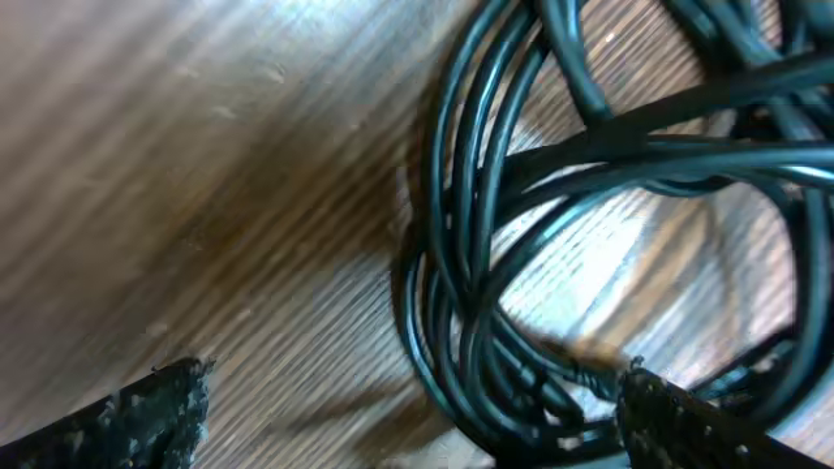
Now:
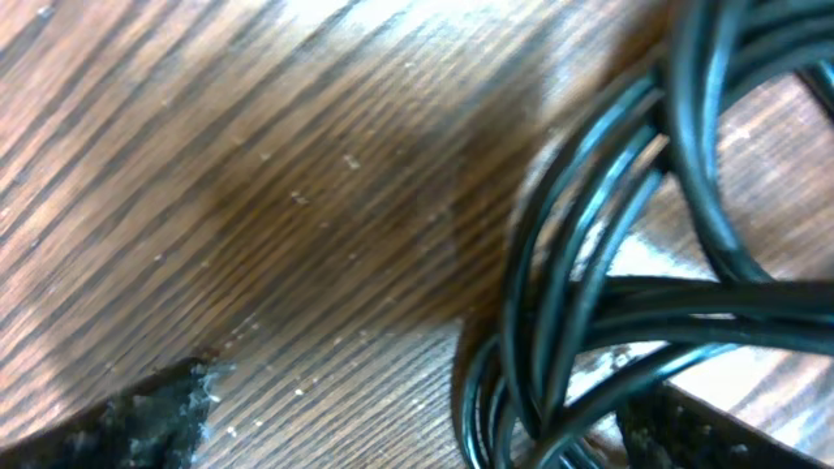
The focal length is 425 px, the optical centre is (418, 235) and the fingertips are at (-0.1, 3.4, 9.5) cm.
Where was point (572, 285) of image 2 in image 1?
[479, 171]
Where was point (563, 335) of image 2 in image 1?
[478, 214]
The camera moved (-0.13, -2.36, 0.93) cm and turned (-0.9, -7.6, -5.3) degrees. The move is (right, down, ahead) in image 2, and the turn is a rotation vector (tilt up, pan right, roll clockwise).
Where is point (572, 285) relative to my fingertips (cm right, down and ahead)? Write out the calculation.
Match in image 1: (479, 171)
Lens distortion: small
Corrected for the turn = (479, 171) rotated by (0.9, 7.6, 5.3) degrees = (544, 171)
Parallax in y = 171 - 285 = -114 px
Pixels from centre = 171 - 235 = -64 px
Depth = (focal length * move down - pixels from centre * move ahead) / parallax = (425 * (-2.36) - (-64) * 0.93) / (-114) = (-1003 - (-59.52)) / (-114) = -943.48 / (-114) = 8.3 cm
Right of the camera = (x - centre x) * depth / focal length = (572 - 418) * 8.3 / 425 = 3.0 cm
Down from the camera = (y - centre y) * depth / focal length = (285 - 235) * 8.3 / 425 = 1.0 cm
From the fingertips = (right, down, depth) - fingertips = (3.0, 1.0, 8.3) - (-0.1, 3.4, 9.5) = (3.1, -2.4, -1.2) cm
Would closing now pinch that exact spot? no
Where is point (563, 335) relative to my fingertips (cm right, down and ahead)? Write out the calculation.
Match in image 1: (478, 214)
Lens distortion: small
Corrected for the turn = (478, 214) rotated by (0.9, 7.6, 5.3) degrees = (539, 215)
Parallax in y = 215 - 335 = -120 px
Pixels from centre = 215 - 235 = -20 px
Depth = (focal length * move down - pixels from centre * move ahead) / parallax = (425 * (-2.36) - (-20) * 0.93) / (-120) = (-1003 - (-18.6)) / (-120) = -984.4 / (-120) = 8.2 cm
Right of the camera = (x - centre x) * depth / focal length = (563 - 418) * 8.2 / 425 = 2.8 cm
Down from the camera = (y - centre y) * depth / focal length = (335 - 235) * 8.2 / 425 = 1.9 cm
From the fingertips = (right, down, depth) - fingertips = (2.8, 1.9, 8.2) - (-0.1, 3.4, 9.5) = (2.9, -1.5, -1.3) cm
Would closing now pinch that exact spot? no
